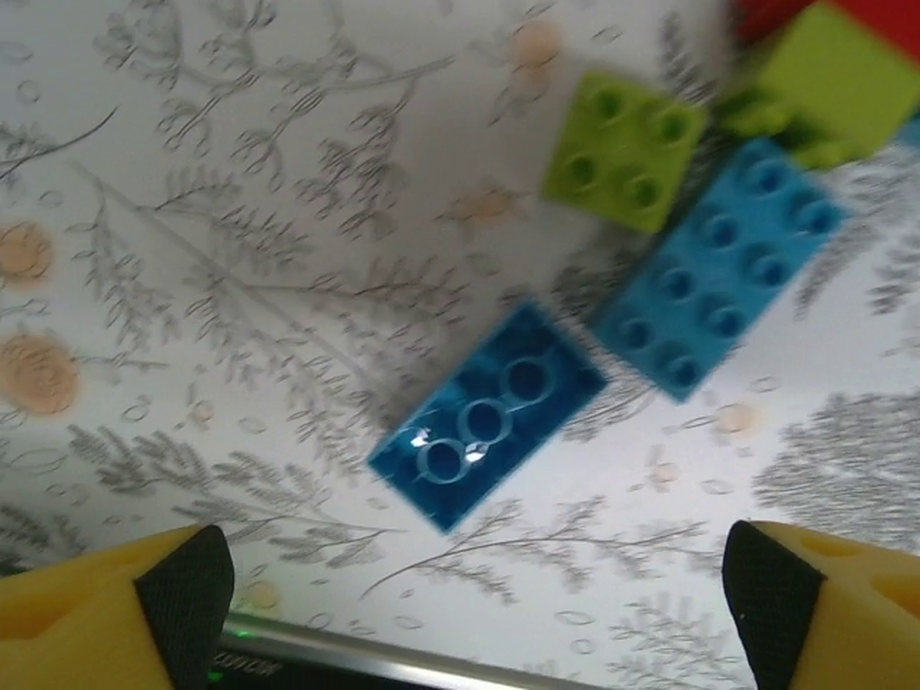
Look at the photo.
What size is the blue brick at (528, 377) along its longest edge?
I'd guess 0.06 m.

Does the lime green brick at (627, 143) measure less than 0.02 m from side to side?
no

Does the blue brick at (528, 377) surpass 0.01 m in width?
yes

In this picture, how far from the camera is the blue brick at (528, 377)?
It's about 0.15 m away.

